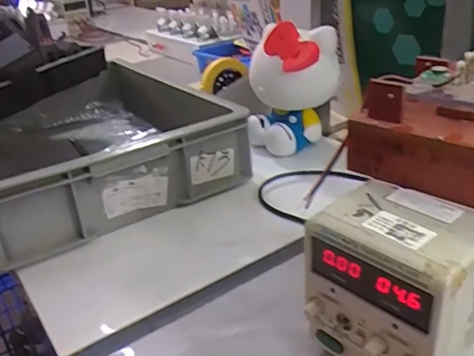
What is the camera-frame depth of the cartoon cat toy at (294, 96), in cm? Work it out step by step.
Edges: (288, 21), (288, 156)
Real size parallel to the image plane ~ 24.4 cm
Apparent size = 156 - 21 = 135 px
Focal length ~ 490 px
Distance from the camera = focal length * real size / apparent size = 490 * 24.4 / 135 = 88.6 cm
